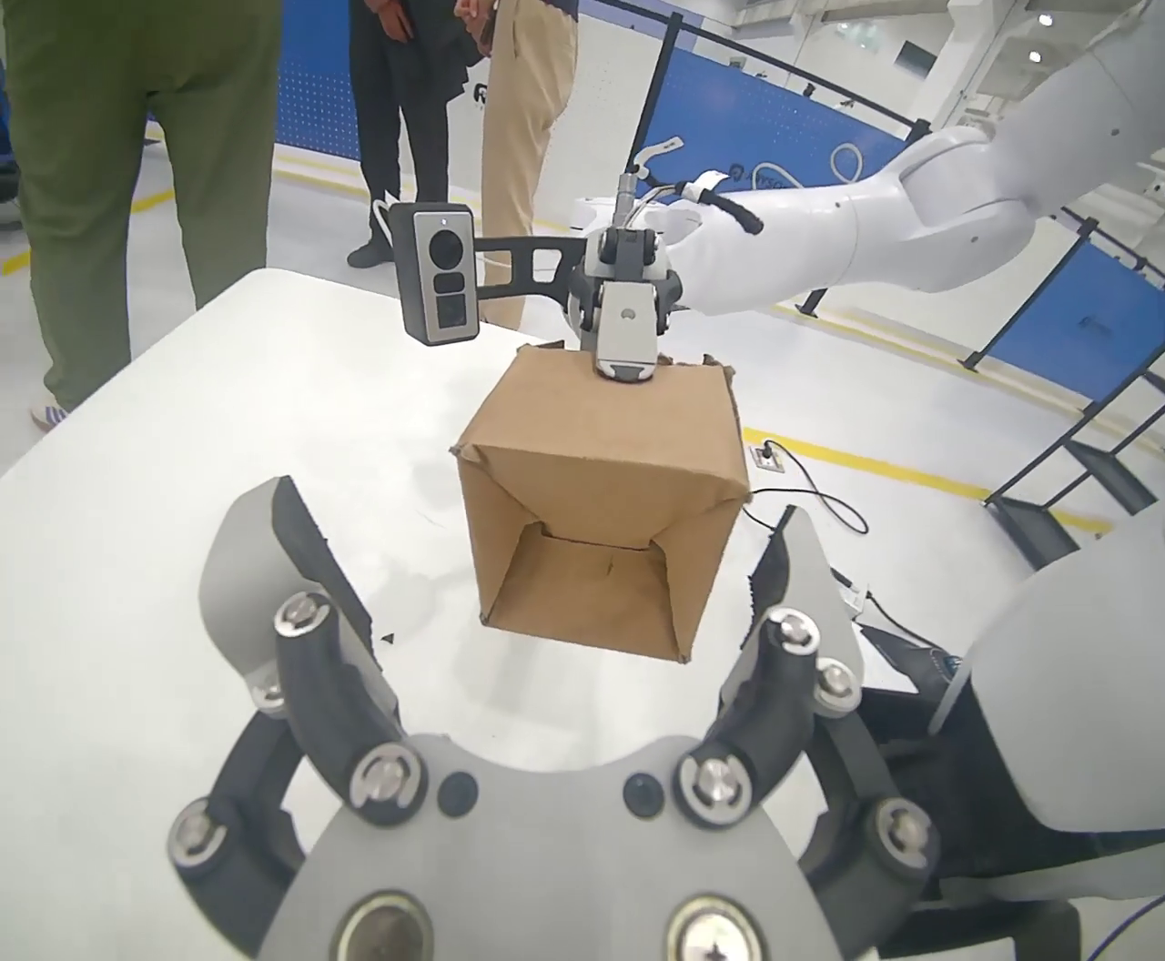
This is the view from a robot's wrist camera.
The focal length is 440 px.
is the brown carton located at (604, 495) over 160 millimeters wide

no

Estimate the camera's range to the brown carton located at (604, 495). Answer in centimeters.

12.5

